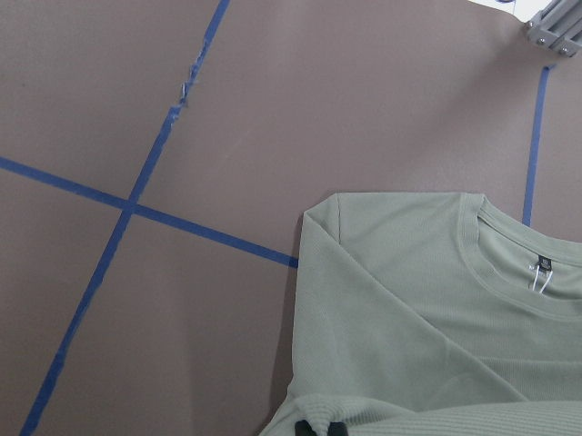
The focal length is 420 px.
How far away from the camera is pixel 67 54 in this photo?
43.0cm

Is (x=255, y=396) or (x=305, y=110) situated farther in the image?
(x=305, y=110)

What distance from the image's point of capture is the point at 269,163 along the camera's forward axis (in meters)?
0.43

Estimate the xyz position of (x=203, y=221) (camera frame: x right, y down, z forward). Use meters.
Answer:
(-0.084, 0.001, 0.405)

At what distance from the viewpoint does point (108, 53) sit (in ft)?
1.44

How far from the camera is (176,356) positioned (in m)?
0.37

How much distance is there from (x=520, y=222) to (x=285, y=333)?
28.7cm

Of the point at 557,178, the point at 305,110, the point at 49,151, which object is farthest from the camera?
the point at 557,178

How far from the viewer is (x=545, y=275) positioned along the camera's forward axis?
1.475 ft

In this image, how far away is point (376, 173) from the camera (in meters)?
0.45

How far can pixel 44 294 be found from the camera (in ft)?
1.19

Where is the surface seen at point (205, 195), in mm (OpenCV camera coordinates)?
(-83, -24, 412)

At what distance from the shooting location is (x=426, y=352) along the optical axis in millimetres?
404

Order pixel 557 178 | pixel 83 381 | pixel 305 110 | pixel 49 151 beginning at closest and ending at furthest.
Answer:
pixel 83 381 → pixel 49 151 → pixel 305 110 → pixel 557 178

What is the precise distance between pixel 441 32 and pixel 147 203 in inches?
16.04

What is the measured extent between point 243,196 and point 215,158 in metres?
0.05

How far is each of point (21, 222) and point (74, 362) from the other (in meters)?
0.13

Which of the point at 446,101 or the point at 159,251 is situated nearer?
the point at 159,251

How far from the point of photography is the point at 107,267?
0.38 meters

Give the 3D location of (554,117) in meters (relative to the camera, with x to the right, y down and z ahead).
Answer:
(0.322, -0.126, 0.516)

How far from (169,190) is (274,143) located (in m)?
0.12

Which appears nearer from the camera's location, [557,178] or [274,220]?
[274,220]

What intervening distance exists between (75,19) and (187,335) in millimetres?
348
